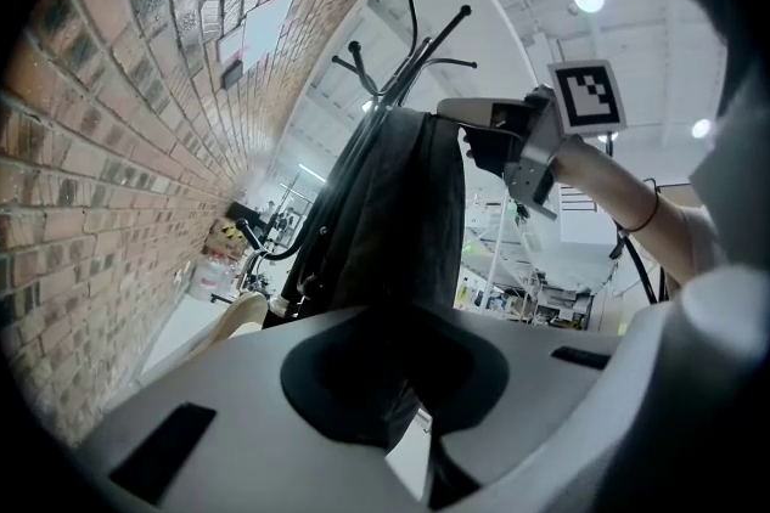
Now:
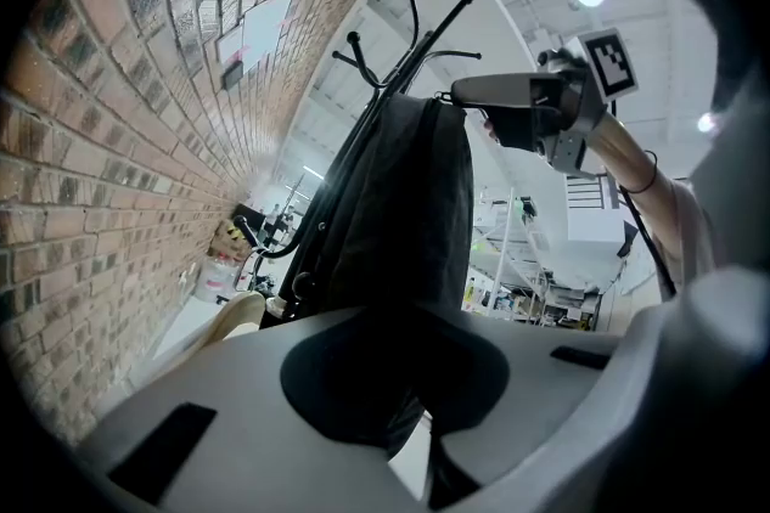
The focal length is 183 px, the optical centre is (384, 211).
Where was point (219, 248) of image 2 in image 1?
[214, 246]
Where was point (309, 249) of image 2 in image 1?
[312, 251]
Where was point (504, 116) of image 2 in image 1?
moved
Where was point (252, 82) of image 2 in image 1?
[251, 81]
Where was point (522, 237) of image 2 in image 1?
[515, 239]
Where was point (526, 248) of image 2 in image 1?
[518, 249]
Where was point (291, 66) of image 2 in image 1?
[290, 65]
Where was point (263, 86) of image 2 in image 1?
[261, 85]
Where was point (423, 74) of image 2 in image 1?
[422, 79]
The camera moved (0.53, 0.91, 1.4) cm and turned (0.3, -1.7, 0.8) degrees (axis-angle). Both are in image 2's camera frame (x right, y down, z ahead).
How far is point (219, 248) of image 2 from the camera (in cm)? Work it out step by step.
In image 1: (214, 246)
Lens distortion: too large to triangulate
Depth ≈ 153.0 cm
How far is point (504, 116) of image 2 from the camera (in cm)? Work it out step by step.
In image 1: it moved, so can't triangulate
Depth ≈ 16.7 cm
